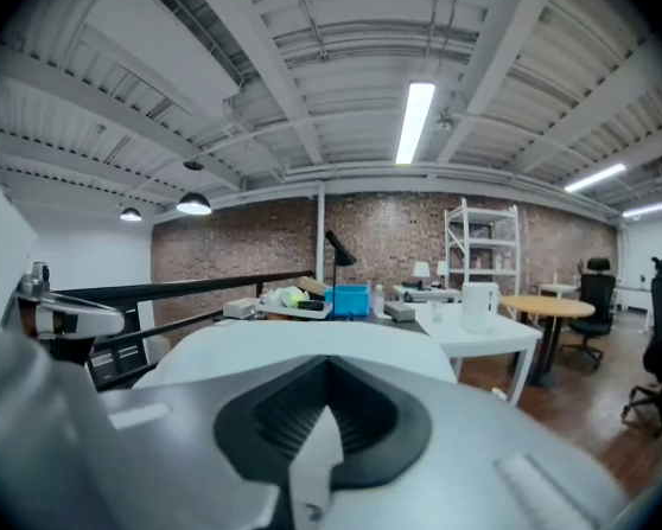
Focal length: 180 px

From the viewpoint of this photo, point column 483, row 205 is 8.4 feet away.
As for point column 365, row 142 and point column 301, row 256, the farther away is point column 301, row 256.
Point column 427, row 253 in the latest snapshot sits 9.1 feet from the camera.
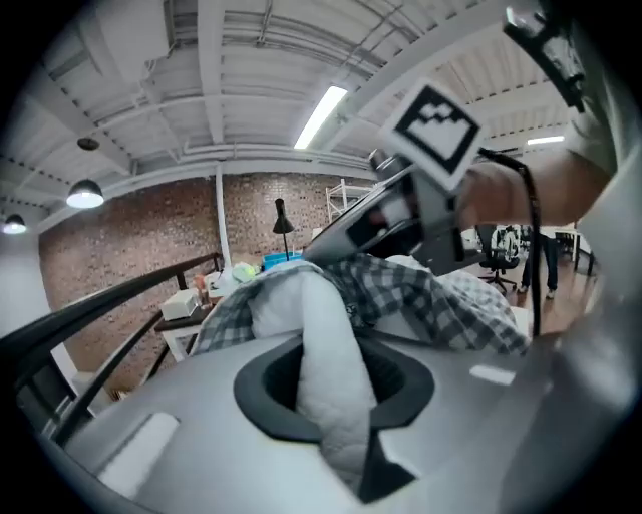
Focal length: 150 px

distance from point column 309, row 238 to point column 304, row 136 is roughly 6.2 feet
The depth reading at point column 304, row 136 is 5.7 feet.
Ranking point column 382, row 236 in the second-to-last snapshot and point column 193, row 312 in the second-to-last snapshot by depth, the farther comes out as point column 193, row 312 in the second-to-last snapshot.
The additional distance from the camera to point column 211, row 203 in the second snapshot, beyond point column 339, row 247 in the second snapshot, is 7.0 feet.
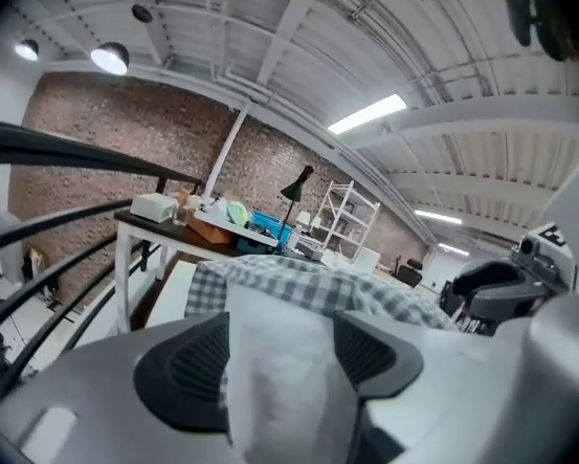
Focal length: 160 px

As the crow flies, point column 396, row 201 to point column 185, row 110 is 17.2 feet.
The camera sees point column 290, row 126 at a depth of 8.8 feet.
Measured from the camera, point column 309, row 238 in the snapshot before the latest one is 10.3 feet away.
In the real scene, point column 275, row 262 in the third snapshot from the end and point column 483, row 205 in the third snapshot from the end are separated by 13.1 feet, point to point.
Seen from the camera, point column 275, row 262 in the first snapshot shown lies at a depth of 11.0 feet.
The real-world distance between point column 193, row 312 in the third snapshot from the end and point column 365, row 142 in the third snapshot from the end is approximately 17.5 feet.
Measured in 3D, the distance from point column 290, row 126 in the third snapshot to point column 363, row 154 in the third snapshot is 5.9 feet.
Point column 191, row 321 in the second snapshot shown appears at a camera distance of 1.7 feet.
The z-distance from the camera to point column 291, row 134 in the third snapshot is 9.0 feet.
